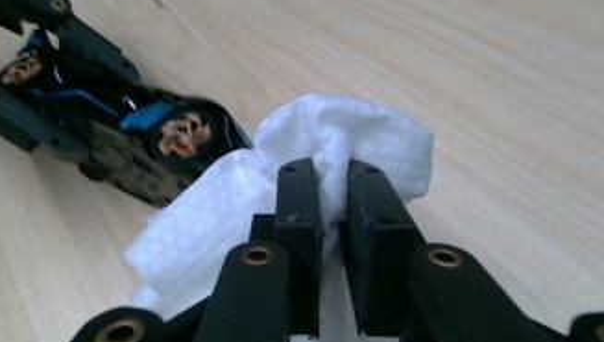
what is distance of the spot at (165, 56) to the camera
Reply in plain English.

I'd estimate 26.2 centimeters.

How far does the spot at (534, 108) lie from the point of view of this shot? Reply in plain English.

Looks like 19.5 centimeters.

Is the spot at (12, 294) nearer the camera than the spot at (386, 95) is? Yes or no?

Yes.

Compared with the spot at (218, 126), is the spot at (205, 91) farther from the camera? Yes or no?

Yes.

What's the depth to the spot at (165, 235)? Reply in plain English.

Close to 8.7 centimeters.

Measure the straight-line distance from the spot at (165, 235) to the spot at (386, 95). Reply in plain English.

Estimated: 15.6 centimeters.

